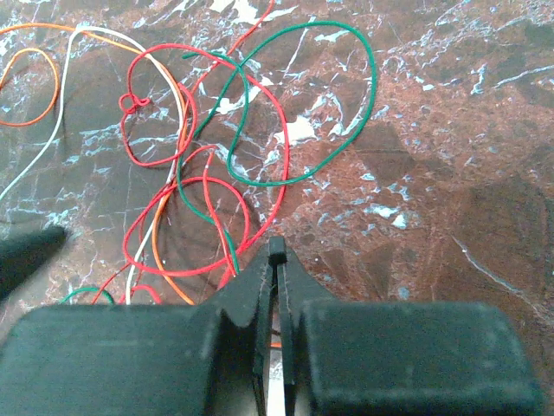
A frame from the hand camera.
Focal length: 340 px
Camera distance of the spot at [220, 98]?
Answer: 0.200 meters.
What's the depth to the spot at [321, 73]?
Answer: 0.177 meters.
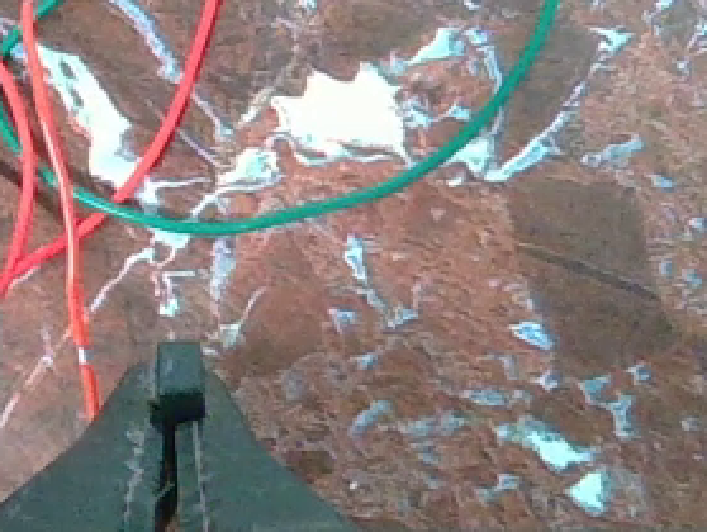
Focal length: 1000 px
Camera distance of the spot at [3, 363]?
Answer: 0.155 meters.
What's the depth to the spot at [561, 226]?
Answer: 0.164 meters.
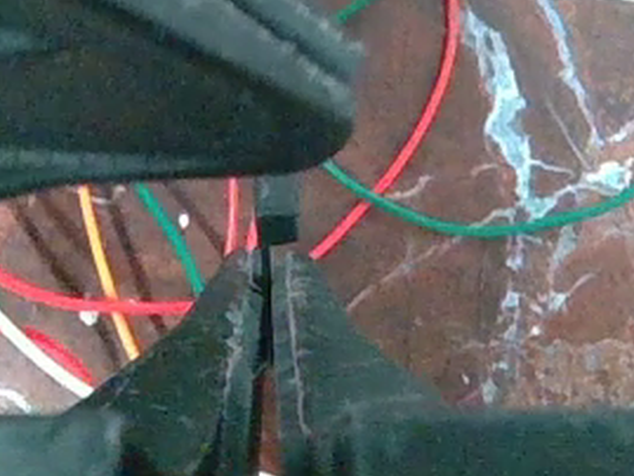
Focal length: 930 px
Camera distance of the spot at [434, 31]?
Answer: 0.185 meters.
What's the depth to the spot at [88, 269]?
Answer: 0.171 meters.
